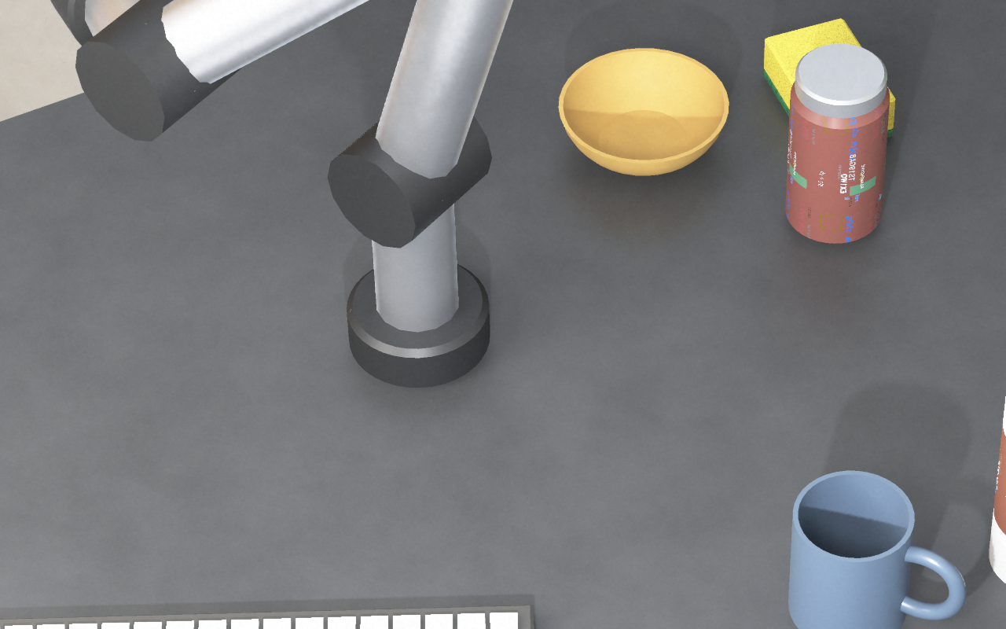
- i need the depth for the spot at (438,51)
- 2.10 m
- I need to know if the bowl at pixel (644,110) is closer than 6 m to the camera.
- yes
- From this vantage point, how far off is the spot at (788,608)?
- 2.18 m
